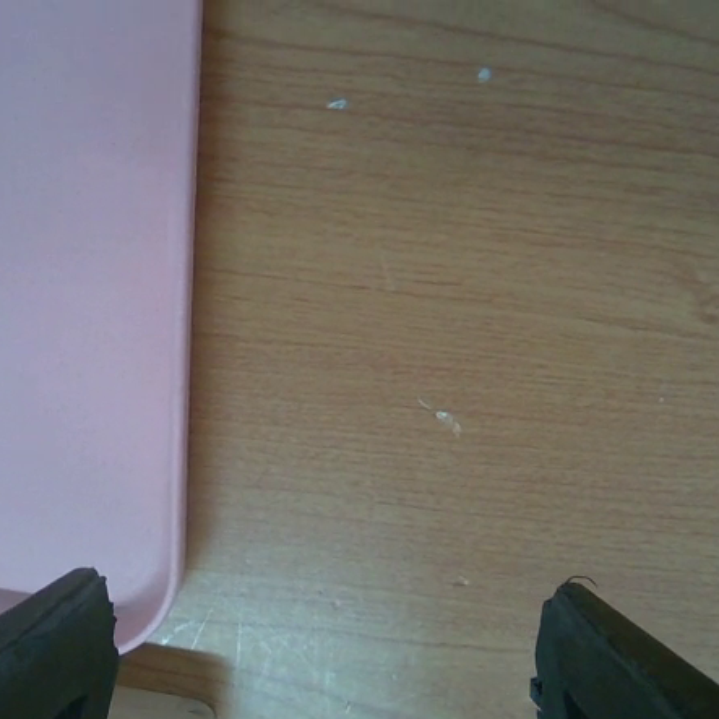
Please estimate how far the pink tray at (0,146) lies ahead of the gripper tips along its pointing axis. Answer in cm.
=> approximately 10.8 cm
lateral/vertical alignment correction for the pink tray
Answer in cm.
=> left: 9.0 cm, up: 5.7 cm
